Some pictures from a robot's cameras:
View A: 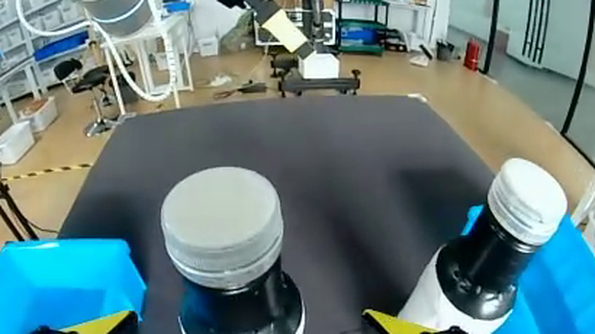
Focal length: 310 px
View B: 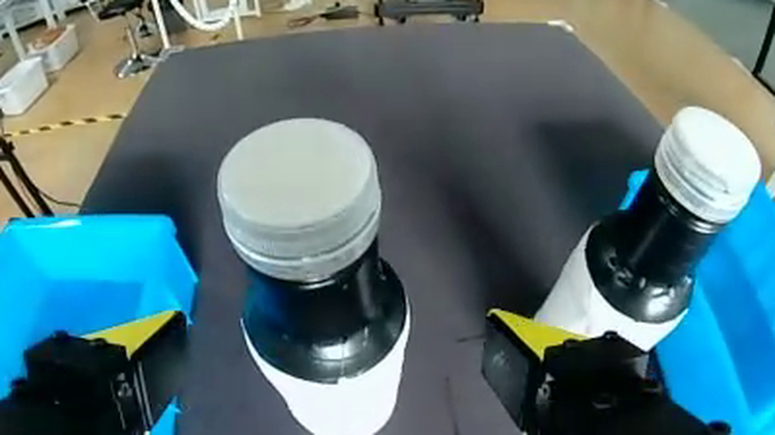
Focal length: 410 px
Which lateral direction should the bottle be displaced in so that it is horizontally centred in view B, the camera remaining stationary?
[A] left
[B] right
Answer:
[A]
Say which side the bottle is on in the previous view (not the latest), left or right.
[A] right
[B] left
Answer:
[A]
